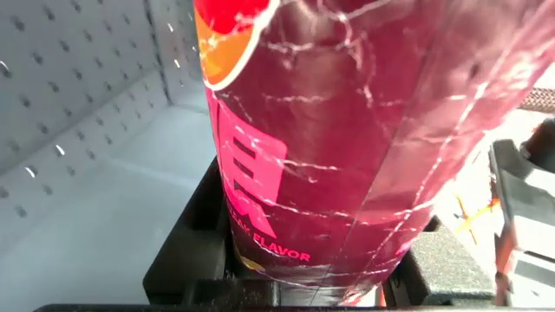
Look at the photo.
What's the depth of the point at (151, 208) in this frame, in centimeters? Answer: 23.7 cm
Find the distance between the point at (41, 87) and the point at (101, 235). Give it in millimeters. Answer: 128 mm
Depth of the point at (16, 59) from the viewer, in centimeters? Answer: 20.4 cm
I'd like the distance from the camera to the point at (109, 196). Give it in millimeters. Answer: 239 mm
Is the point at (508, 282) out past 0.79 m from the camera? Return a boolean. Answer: False
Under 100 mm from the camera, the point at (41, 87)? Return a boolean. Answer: False
